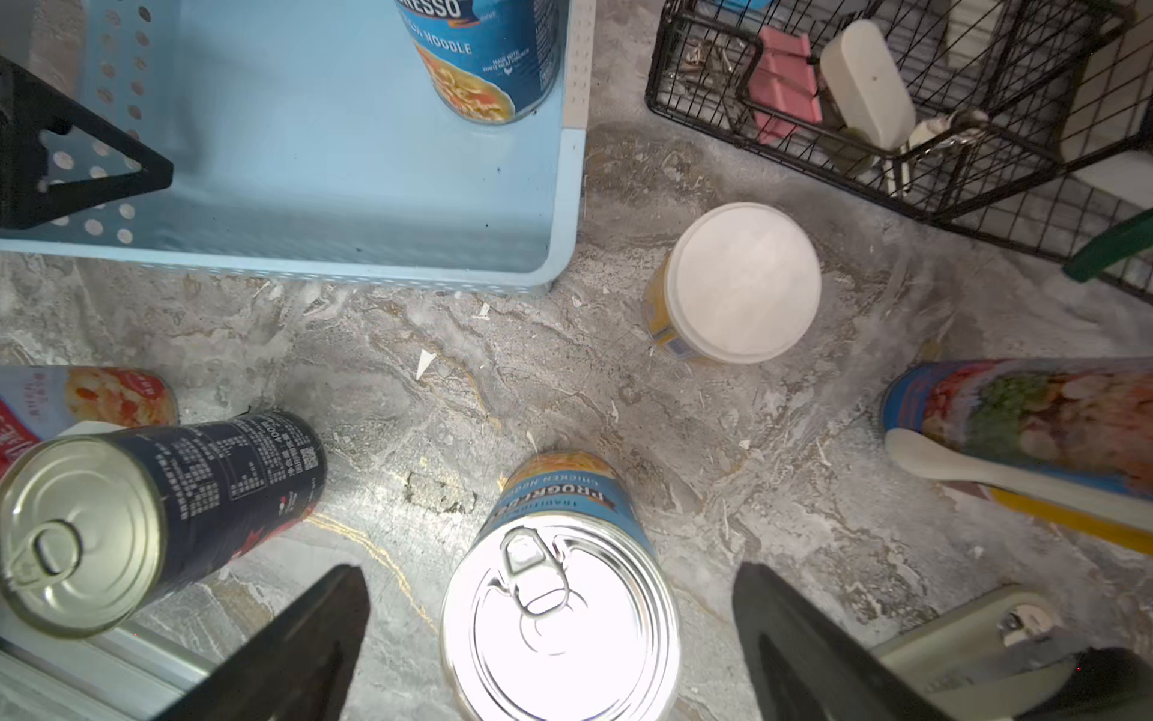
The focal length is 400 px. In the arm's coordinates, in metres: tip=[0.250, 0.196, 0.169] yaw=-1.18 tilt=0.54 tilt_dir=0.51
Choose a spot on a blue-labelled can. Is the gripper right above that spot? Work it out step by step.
Blue-labelled can: pixel (558, 599)
Going straight down, the gripper lands at: (570, 520)
Gap right in the image ≈ -0.004 m
Gap up in the image ≈ -0.024 m
Image right, in the arm's axes = (cos(yaw), sin(yaw)) = (cos(-1.18), sin(-1.18)) = (0.381, -0.925)
Image up, in the arm's axes = (-sin(yaw), cos(yaw)) = (0.925, 0.381)
Move = gap right × image right + gap up × image up = -0.004 × (0.381, -0.925) + (-0.024) × (0.925, 0.381) = (-0.024, -0.005) m
Target = tip + move = (0.250, 0.196) + (-0.024, -0.005) = (0.226, 0.191) m
Length of the move = √((-0.024)² + (-0.005)²) = 0.025 m
Lined up (within 0.02 m)? 0.025 ≥ 0.02, so no
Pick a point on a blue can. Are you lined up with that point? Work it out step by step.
Blue can: pixel (486, 43)
Going straight down, the gripper lands at: (570, 520)
Gap right in the image ≈ -0.043 m
Gap up in the image ≈ 0.197 m
Image right, in the arm's axes = (cos(yaw), sin(yaw)) = (cos(-1.18), sin(-1.18)) = (0.381, -0.925)
Image up, in the arm's axes = (-sin(yaw), cos(yaw)) = (0.925, 0.381)
Move = gap right × image right + gap up × image up = -0.043 × (0.381, -0.925) + 0.197 × (0.925, 0.381) = (0.166, 0.115) m
Target = tip + move = (0.250, 0.196) + (0.166, 0.115) = (0.416, 0.311) m
Length of the move = √(0.166² + 0.115²) = 0.202 m
Lined up (within 0.02 m)? 0.202 ≥ 0.02, so no
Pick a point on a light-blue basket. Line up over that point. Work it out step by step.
Light-blue basket: pixel (338, 178)
Going straight down, the gripper lands at: (570, 520)
Gap right in the image ≈ -0.160 m
Gap up in the image ≈ 0.172 m
Image right, in the arm's axes = (cos(yaw), sin(yaw)) = (cos(-1.18), sin(-1.18)) = (0.381, -0.925)
Image up, in the arm's axes = (-sin(yaw), cos(yaw)) = (0.925, 0.381)
Move = gap right × image right + gap up × image up = -0.160 × (0.381, -0.925) + 0.172 × (0.925, 0.381) = (0.098, 0.214) m
Target = tip + move = (0.250, 0.196) + (0.098, 0.214) = (0.348, 0.410) m
Length of the move = √(0.098² + 0.214²) = 0.235 m
Already lined up (within 0.02 m)? 0.235 ≥ 0.02, so no
